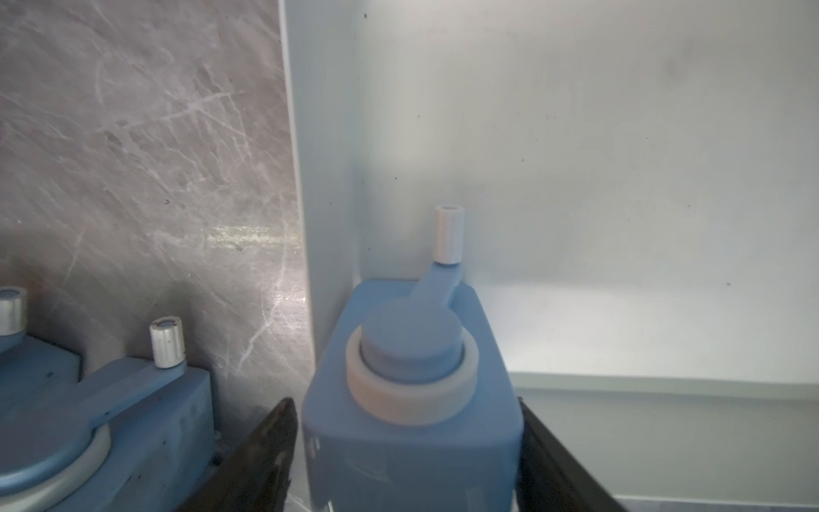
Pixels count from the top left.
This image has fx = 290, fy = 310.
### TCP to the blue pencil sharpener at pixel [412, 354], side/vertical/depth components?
right 0.1 inches / up 1.5 inches / back 0.5 inches

